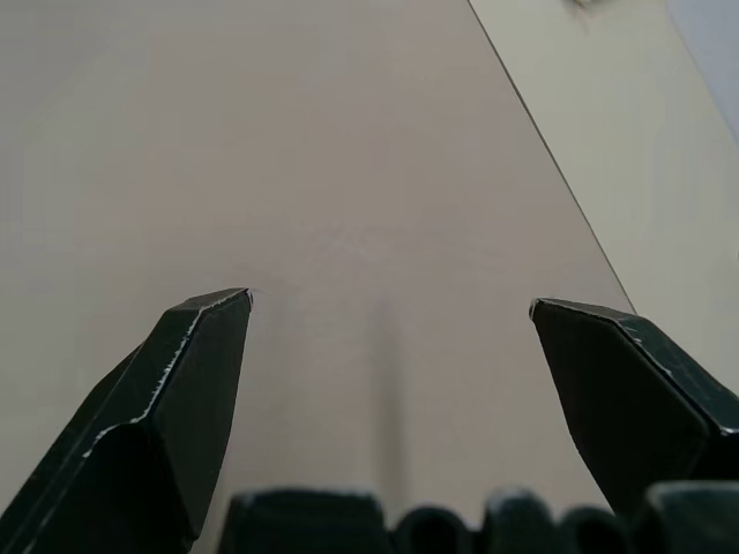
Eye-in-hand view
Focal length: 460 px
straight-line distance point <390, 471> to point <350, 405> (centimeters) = 2.9
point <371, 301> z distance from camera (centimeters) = 19.4
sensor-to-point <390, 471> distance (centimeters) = 17.2
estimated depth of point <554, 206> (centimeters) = 29.4
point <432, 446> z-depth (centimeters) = 18.5
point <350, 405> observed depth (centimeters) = 17.2
